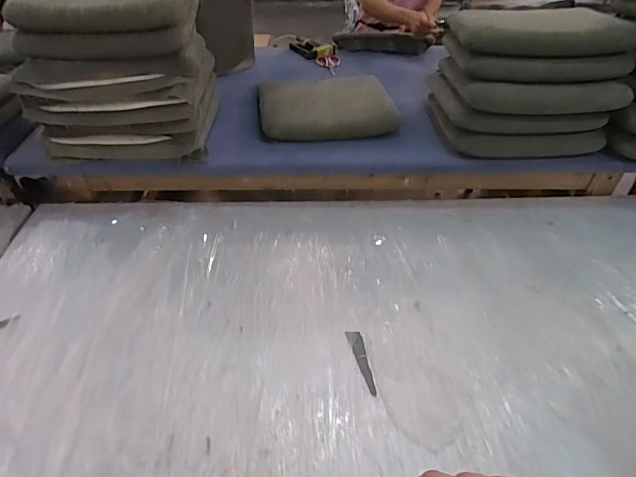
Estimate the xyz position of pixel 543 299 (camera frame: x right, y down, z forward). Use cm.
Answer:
(54.9, 14.8, 108.9)

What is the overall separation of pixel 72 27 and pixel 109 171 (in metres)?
0.437

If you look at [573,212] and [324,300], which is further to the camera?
[573,212]

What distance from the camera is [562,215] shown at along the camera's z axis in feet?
4.338

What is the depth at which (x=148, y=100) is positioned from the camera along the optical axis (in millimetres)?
1144

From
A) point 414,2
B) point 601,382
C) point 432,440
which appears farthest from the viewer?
point 414,2

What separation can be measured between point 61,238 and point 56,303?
0.250 m

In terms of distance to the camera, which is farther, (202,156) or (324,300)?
(202,156)

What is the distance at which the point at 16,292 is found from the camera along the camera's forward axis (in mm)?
1043

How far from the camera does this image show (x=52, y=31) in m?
0.996

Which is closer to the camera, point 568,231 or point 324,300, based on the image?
point 324,300

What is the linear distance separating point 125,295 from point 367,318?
0.593m

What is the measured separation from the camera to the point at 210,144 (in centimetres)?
128.6

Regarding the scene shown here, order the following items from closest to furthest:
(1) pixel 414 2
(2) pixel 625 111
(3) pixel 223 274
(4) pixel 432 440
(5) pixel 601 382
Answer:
(4) pixel 432 440
(5) pixel 601 382
(3) pixel 223 274
(2) pixel 625 111
(1) pixel 414 2

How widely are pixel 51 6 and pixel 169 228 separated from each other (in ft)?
1.964

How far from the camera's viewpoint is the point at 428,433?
0.825 m

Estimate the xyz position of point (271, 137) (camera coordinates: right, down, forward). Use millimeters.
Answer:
(-144, -313, 1324)

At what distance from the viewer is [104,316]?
990 millimetres

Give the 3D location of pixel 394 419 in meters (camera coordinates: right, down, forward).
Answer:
(0.147, 0.351, 0.847)

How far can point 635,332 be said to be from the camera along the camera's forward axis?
1.011m

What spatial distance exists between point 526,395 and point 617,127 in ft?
2.801

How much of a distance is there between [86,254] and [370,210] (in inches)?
32.09

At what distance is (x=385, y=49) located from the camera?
186.5 centimetres
